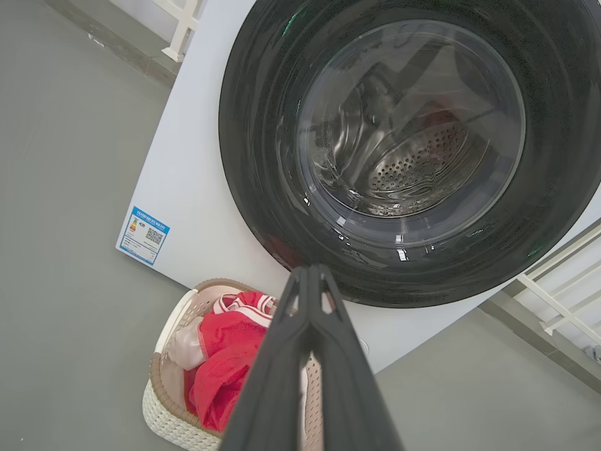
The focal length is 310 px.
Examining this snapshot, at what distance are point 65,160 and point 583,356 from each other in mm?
1789

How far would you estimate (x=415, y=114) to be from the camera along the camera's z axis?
15.78 inches

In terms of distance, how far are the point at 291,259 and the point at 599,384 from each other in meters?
1.512

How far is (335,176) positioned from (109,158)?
0.511 meters

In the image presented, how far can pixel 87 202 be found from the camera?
1.867 feet

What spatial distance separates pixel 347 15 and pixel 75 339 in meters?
0.523

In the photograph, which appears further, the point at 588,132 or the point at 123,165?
the point at 123,165

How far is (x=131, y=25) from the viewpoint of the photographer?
1003 mm

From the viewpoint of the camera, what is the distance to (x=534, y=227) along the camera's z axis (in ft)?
1.202

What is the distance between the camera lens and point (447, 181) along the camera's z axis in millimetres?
433

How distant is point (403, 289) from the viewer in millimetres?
433

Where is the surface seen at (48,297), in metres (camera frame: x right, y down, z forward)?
(-0.346, 0.100, 0.432)

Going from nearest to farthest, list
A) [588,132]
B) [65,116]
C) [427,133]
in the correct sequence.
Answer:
1. [588,132]
2. [427,133]
3. [65,116]

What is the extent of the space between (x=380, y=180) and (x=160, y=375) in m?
0.374

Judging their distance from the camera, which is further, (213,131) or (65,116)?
(65,116)

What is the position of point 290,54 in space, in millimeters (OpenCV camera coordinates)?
(-12, -194, 343)

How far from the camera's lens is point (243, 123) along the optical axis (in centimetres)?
38.2

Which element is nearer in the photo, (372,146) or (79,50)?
(372,146)

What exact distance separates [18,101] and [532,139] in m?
0.906

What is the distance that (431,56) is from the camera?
351 mm

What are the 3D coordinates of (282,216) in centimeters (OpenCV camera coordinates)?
(-2.5, -1.2, 42.4)

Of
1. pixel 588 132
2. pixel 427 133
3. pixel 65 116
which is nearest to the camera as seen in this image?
pixel 588 132

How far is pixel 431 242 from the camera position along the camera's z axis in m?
0.436
